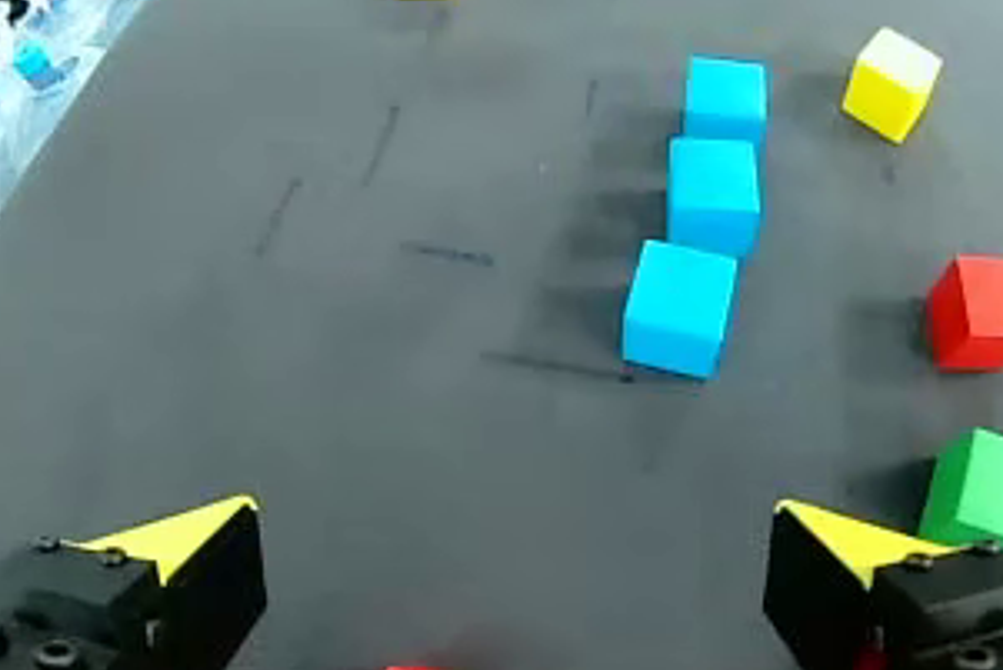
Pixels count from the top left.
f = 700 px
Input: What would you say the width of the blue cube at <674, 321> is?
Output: ~3.1 centimetres
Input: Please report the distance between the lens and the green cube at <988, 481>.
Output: ~16.0 centimetres
